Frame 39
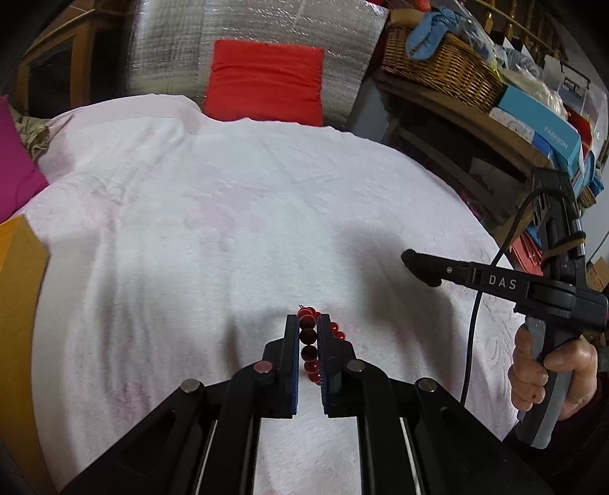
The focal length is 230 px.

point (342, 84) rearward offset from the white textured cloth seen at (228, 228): 53.1 cm
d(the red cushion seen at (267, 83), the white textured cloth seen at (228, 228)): 64.3 cm
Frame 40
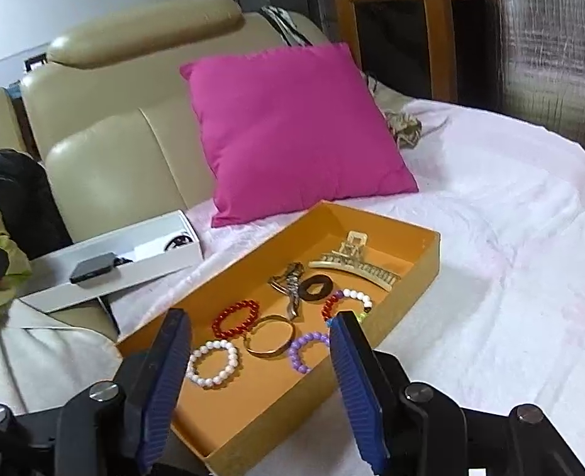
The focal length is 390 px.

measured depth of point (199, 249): 60.6 cm
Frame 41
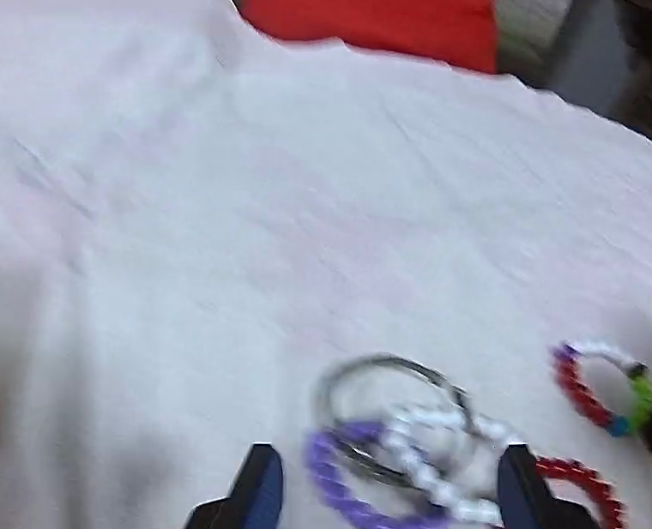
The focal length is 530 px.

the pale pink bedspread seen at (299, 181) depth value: 34.1 cm
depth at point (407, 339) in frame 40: 40.4 cm
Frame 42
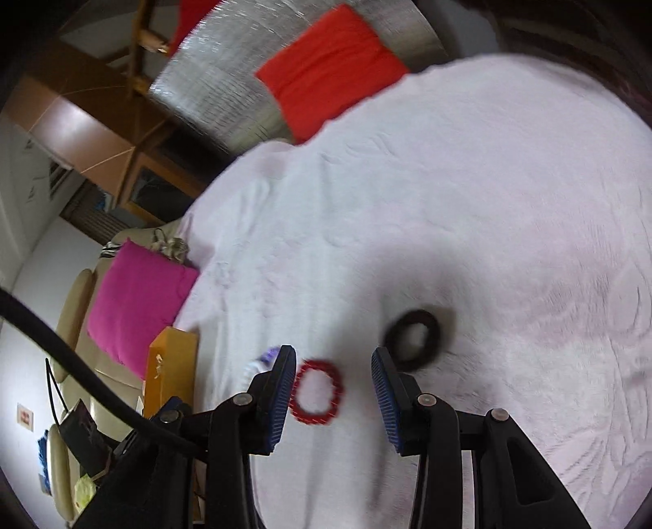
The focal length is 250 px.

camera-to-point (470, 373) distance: 14.0 cm
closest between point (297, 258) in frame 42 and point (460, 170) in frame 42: Point (460, 170) in frame 42
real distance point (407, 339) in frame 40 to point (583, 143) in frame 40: 96.5 cm
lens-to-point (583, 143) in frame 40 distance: 88.6 cm
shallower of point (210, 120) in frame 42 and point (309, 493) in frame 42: Point (309, 493) in frame 42
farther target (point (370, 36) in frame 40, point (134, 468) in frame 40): Point (370, 36) in frame 40
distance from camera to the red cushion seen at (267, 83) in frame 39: 58.2 cm
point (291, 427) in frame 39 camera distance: 12.5 cm
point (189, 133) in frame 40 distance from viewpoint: 74.0 cm
